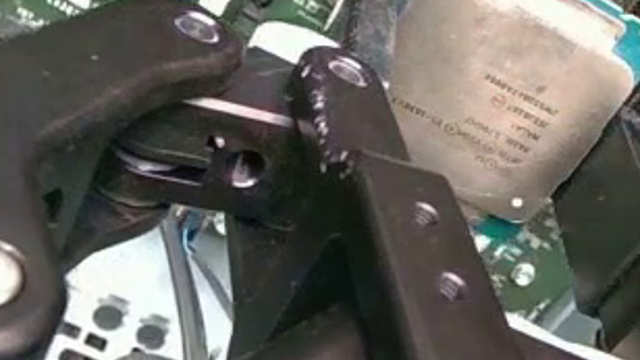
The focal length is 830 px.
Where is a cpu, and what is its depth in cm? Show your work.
Position in the image: (520, 100)
Opposite edges: (397, 19), (596, 139)
Size in pixels = sqrt((596 - 397)^2 + (139 - 19)^2) = 232 px
Actual size ≈ 4.2 cm
Depth = focal length * actual size / size in pixels = 830 * 4.2 / 232 = 15.0 cm
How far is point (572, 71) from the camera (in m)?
0.141
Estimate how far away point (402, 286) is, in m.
0.075
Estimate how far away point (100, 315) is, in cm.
30.0
